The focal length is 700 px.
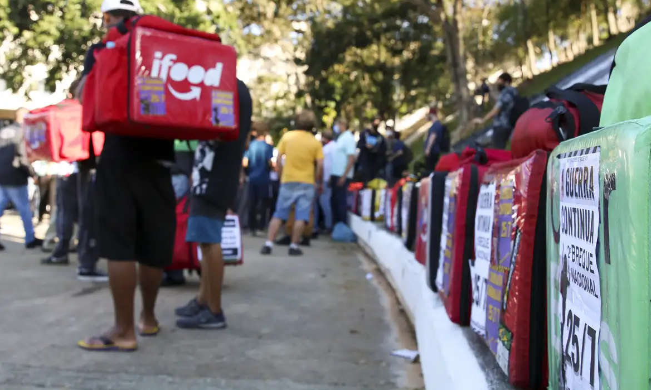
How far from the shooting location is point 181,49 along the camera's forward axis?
394 cm

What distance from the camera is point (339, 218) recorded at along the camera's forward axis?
1280 centimetres

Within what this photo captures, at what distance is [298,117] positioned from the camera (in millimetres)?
9445

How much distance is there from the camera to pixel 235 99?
4226 mm

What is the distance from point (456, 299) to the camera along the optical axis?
10.3 feet

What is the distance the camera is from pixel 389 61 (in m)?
34.5

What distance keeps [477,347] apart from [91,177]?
5.22m

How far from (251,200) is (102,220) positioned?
28.9 ft

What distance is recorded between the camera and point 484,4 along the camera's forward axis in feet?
118

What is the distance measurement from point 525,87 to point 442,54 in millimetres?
7286

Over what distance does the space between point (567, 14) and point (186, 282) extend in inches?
1487

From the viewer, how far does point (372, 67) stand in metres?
33.8

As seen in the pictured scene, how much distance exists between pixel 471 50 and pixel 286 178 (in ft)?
114

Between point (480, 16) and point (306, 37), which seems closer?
point (306, 37)

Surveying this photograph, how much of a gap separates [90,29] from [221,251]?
11919mm

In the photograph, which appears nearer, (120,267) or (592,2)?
(120,267)

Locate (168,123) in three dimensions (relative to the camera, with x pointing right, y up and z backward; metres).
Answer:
(-0.86, 0.39, -3.83)

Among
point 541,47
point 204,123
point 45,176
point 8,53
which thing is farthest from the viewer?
point 541,47

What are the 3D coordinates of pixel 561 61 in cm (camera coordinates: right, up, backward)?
(1576, 890, -4672)

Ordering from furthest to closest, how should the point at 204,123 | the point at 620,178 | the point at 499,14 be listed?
the point at 499,14 → the point at 204,123 → the point at 620,178

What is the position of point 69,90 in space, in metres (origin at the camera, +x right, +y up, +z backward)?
(-2.31, 0.95, -6.32)

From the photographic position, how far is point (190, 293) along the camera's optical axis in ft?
20.1
